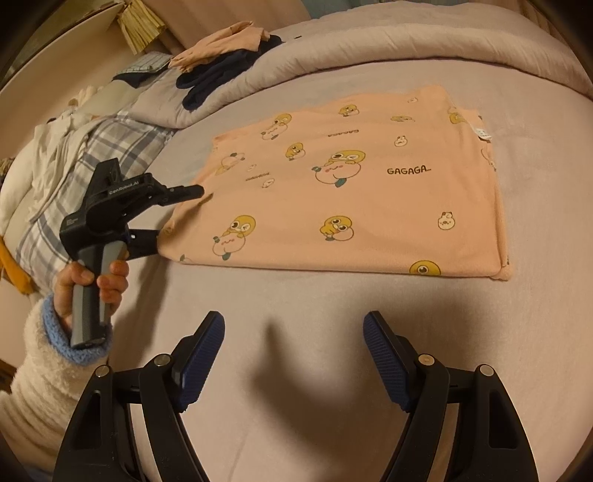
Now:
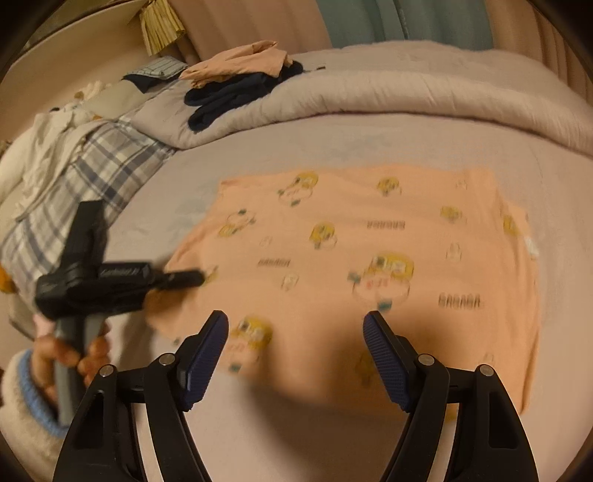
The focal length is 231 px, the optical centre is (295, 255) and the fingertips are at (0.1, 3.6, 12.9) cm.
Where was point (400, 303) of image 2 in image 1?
[353, 178]
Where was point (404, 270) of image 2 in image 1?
[357, 158]
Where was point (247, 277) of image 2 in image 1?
[236, 190]
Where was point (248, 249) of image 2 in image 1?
[238, 176]
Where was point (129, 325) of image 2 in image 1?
[144, 268]
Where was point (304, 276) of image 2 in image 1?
[279, 177]
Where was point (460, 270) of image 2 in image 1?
[407, 150]
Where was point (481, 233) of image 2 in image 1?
[428, 127]
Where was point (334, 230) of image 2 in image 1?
[302, 147]
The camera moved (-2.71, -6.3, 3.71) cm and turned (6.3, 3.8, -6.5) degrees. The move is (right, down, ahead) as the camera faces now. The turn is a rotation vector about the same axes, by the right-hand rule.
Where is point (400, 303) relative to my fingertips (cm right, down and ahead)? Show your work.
Same point in image 1: (353, 178)
Lens distortion: too large to triangulate
Depth by eye ~ 12.8 cm
Right of the camera ~ 6.4 cm
Down from the camera ~ 2.9 cm
From the fingertips = (right, down, depth) - fingertips = (6.4, 2.9, 12.8) - (0.1, 3.6, 12.9) = (6.3, -0.7, -0.1) cm
Between the fingers? no
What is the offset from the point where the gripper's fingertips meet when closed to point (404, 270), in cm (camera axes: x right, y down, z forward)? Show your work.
Same point in image 1: (357, 158)
Lens distortion: too large to triangulate
Depth by eye ~ 13.9 cm
Right of the camera ~ 7.1 cm
Down from the camera ~ 1.0 cm
From the fingertips = (right, down, depth) - fingertips = (7.1, 1.0, 13.9) - (0.1, 3.6, 12.9) = (7.0, -2.6, 1.0) cm
Between the fingers? no
